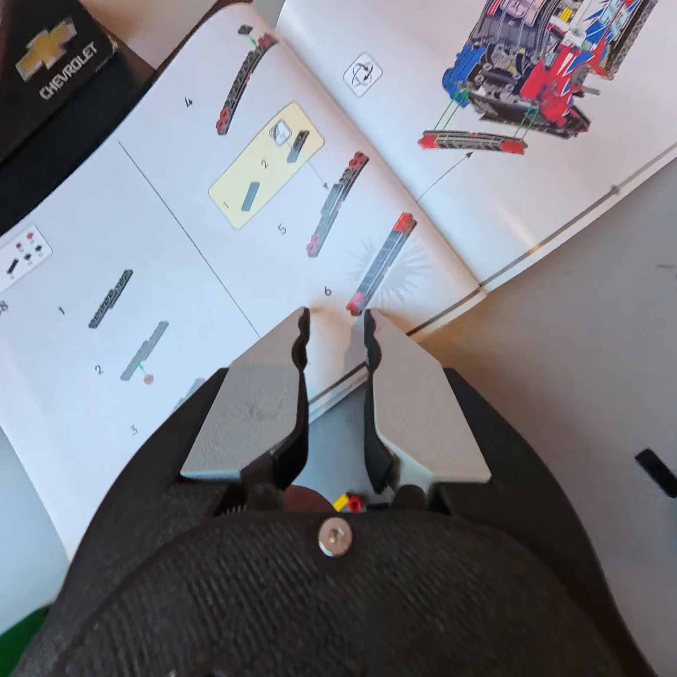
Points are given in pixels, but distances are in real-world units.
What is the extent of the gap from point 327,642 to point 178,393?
0.488ft

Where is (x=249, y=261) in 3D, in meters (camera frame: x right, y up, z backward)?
(-0.049, 0.042, -0.156)

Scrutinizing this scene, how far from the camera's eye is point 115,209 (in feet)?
0.549

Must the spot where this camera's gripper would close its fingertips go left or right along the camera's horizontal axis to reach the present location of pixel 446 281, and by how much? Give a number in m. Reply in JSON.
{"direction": "right", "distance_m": 0.053}

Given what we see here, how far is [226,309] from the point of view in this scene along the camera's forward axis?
156 millimetres

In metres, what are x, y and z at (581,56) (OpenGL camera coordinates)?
(0.137, 0.159, -0.161)

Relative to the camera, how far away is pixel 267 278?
15.5 centimetres

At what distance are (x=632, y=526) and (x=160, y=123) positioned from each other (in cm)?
33.4

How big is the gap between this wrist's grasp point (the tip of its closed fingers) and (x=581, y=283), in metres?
0.136

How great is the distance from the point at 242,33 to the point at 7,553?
322mm

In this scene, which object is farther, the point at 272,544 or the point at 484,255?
the point at 484,255

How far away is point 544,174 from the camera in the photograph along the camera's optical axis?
140 millimetres

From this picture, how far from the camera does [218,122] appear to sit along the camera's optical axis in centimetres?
15.3

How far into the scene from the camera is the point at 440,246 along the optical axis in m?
0.141

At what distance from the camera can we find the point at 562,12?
164 mm

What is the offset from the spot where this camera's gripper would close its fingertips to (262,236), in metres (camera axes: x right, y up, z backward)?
(-0.041, 0.040, -0.002)

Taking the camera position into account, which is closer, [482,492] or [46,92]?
[482,492]

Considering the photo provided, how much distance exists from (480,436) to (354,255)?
104mm

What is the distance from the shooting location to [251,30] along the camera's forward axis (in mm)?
145

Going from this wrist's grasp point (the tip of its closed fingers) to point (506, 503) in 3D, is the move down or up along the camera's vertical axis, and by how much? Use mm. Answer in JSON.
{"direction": "down", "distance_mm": 49}

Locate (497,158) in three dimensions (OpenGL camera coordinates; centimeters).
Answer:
(7.9, 8.9, -14.1)

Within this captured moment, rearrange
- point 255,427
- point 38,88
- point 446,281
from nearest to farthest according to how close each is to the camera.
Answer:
point 255,427
point 446,281
point 38,88

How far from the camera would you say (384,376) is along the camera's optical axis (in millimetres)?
91

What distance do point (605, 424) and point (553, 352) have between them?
0.149 feet

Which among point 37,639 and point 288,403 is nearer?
point 37,639

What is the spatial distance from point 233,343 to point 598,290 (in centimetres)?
20.2

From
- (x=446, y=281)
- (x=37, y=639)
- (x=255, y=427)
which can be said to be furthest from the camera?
(x=446, y=281)
